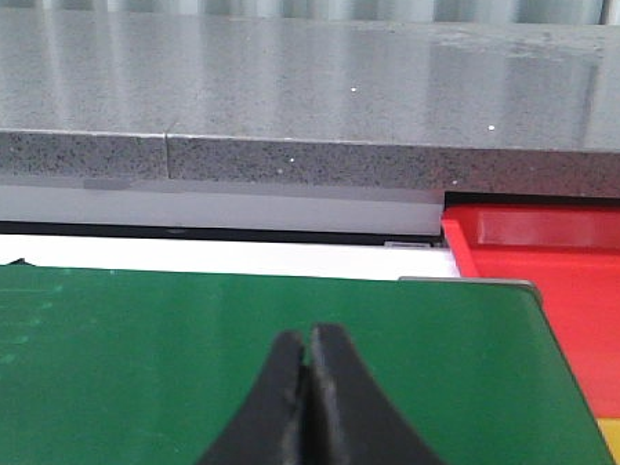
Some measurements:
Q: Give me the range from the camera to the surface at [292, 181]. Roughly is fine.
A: 21 inches
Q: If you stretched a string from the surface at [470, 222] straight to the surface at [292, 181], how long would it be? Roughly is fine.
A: 6 inches
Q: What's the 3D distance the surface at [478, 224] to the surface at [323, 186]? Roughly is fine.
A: 5 inches
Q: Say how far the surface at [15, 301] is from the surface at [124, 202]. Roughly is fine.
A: 9 inches
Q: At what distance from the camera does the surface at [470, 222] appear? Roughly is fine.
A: 22 inches
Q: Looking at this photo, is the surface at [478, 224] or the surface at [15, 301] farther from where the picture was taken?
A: the surface at [478, 224]
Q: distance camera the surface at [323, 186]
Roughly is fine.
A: 21 inches
